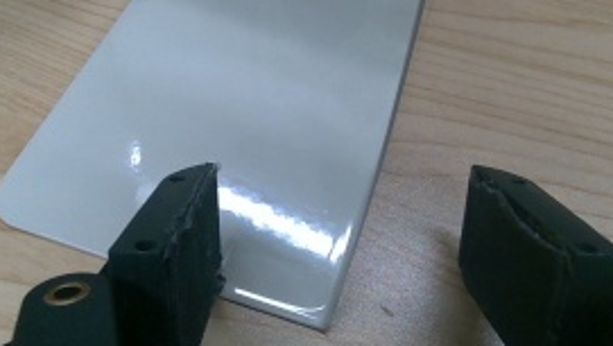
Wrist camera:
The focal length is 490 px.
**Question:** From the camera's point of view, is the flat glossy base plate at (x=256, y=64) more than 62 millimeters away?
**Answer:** yep

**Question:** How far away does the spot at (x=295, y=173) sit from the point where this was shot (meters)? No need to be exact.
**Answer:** approximately 0.12 meters

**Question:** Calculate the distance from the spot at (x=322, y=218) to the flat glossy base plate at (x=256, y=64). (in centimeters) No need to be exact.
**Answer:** approximately 5 centimeters

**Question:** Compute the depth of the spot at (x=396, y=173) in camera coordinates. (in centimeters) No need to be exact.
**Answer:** approximately 12 centimeters

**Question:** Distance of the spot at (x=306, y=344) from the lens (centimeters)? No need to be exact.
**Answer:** approximately 10 centimeters

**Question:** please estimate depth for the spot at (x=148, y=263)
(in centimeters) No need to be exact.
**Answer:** approximately 7 centimeters

